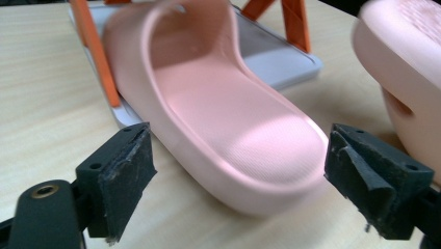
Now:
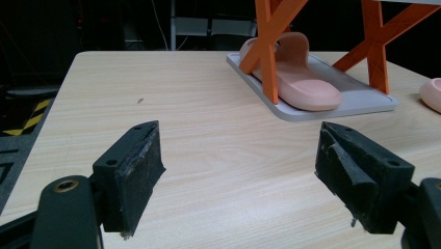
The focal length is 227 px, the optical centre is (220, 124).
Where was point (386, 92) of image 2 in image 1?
[307, 50]
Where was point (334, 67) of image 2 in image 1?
[243, 15]
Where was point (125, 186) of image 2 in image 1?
on the gripper
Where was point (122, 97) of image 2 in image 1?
out of view
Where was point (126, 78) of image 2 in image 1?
out of view
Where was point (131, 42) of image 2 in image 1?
out of view
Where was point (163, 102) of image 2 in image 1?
out of view
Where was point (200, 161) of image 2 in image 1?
out of view
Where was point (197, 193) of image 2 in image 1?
out of view
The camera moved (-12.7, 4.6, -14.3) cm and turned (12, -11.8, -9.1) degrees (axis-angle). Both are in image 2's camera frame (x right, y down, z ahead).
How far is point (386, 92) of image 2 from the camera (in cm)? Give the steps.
Match in image 1: (307, 50)
Lens distortion: small
With the camera's turn undone = (307, 50) rotated by (-12, 11.8, 9.1) degrees = (369, 114)
Parallax in y = 114 − 92 = 22 px
Pixels from centre = 114 − 124 = -10 px
Depth = (focal length × move down − pixels from centre × move ahead) ÷ parallax = (227 × 4.6 − (-10) × (-14.3)) ÷ 22 = (1044.2 − 143) ÷ 22 = 901.2 ÷ 22 = 41.0 cm
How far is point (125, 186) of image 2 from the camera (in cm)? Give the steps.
Match in image 1: it moves with the camera, so can't triangulate
Depth ≈ 6.8 cm
